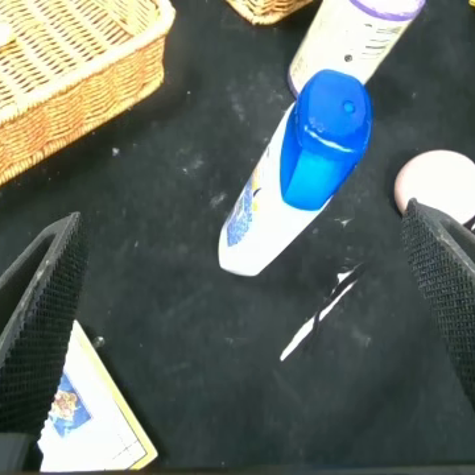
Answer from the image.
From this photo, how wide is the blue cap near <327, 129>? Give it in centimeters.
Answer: 3.4 cm
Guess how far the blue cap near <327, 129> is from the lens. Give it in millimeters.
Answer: 173 mm
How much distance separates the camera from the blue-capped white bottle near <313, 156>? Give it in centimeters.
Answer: 17.7 cm
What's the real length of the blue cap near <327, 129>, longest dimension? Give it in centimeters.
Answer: 6.0 cm
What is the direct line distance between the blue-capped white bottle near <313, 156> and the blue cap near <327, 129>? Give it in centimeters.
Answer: 1.2 cm
